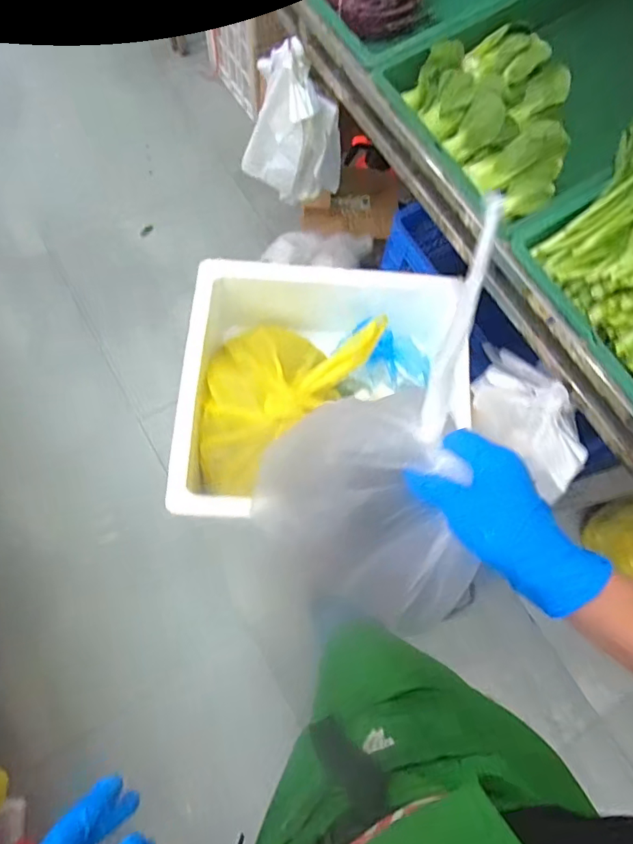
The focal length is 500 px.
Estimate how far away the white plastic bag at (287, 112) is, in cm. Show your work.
Opposite edges: (293, 37), (292, 204)
Actual span: about 34.6 cm
Apparent span = sqrt((293 - 292)^2 + (204 - 37)^2) = 167 px
Depth = focal length * actual span / apparent span = 500 * 34.6 / 167 = 103.6 cm
